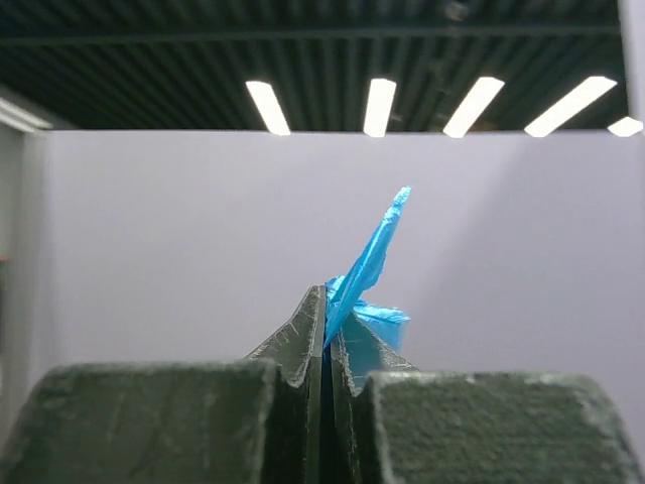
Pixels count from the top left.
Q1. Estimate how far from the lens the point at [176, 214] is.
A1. 67.2cm from the camera.

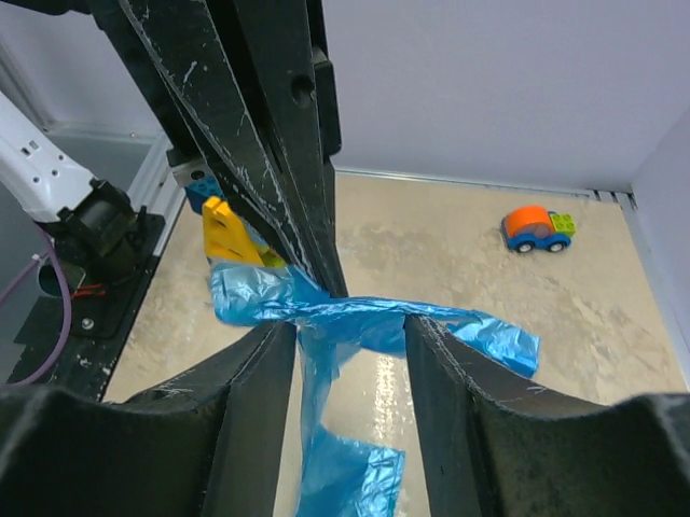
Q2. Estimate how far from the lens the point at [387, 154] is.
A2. 73.8cm from the camera.

